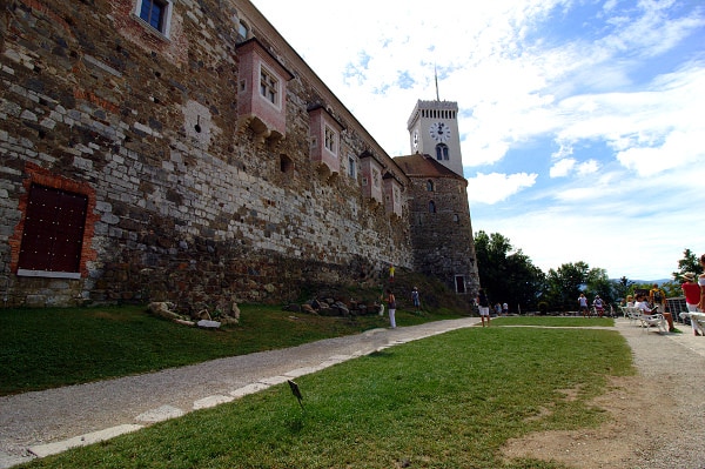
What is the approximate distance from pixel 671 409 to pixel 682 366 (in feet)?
9.07

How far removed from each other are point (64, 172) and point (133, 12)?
18.7 ft

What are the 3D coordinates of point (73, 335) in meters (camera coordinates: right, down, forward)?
(-5.30, 1.92, 6.61)

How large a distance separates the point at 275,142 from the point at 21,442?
14.0 m

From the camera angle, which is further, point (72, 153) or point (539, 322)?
point (539, 322)

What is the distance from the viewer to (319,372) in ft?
20.2

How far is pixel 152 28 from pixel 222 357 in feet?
34.7

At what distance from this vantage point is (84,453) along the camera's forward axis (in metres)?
3.09

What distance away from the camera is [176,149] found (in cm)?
1153

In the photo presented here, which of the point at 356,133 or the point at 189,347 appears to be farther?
the point at 356,133

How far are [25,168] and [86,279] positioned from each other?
2819 millimetres

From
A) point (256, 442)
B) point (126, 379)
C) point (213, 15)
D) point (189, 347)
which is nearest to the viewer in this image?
point (256, 442)

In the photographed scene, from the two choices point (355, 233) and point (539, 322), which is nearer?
point (539, 322)

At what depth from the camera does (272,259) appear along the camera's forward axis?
15039 millimetres

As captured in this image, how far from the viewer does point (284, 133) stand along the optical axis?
16.3m

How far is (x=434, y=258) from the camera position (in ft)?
119

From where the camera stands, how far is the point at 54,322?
22.7 ft

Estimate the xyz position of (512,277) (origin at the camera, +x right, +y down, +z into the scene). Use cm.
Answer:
(2278, 617, 4944)

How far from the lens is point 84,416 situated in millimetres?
4074

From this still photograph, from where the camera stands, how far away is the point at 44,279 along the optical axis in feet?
25.9

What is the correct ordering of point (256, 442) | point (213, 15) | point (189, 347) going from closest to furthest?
1. point (256, 442)
2. point (189, 347)
3. point (213, 15)

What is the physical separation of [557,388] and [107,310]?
949 centimetres

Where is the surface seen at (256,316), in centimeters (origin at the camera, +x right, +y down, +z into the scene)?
(-311, 267, 1129)
